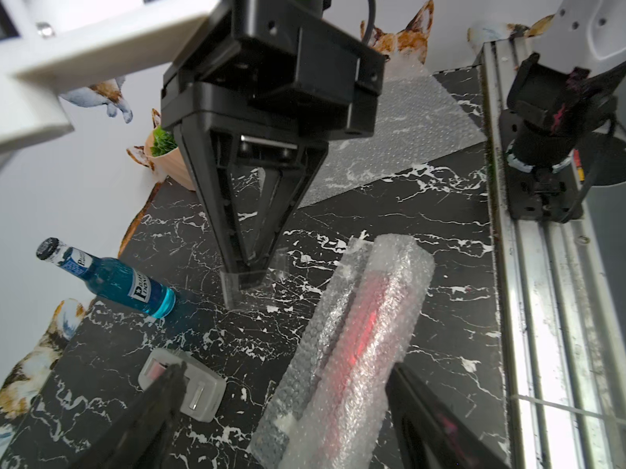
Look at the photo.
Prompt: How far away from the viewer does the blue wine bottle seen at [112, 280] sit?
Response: Estimated at 35.0cm.

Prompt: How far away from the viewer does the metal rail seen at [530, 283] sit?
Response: Estimated at 34.3cm.

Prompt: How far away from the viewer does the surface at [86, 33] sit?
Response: Estimated at 6.7cm.

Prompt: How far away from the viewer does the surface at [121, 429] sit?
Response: Estimated at 6.2cm.

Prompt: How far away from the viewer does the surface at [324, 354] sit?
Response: Estimated at 35.6cm.

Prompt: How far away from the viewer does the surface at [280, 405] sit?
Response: Estimated at 34.3cm.

